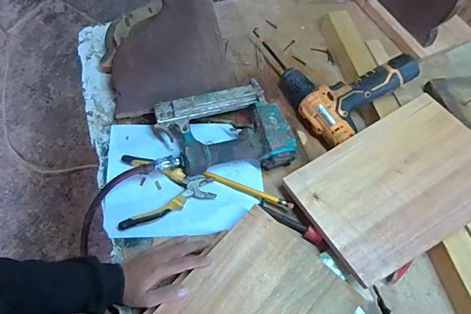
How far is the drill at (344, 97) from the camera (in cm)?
68.1
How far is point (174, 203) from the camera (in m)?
0.606
